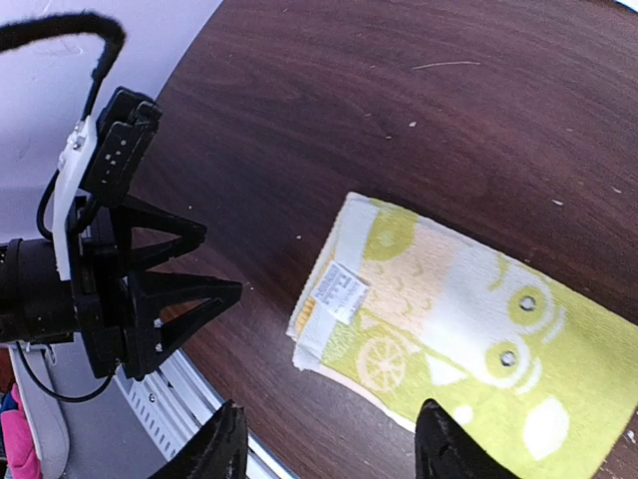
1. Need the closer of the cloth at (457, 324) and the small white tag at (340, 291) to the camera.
cloth
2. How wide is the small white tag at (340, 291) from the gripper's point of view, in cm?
3.3
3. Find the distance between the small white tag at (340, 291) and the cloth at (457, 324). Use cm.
8.0
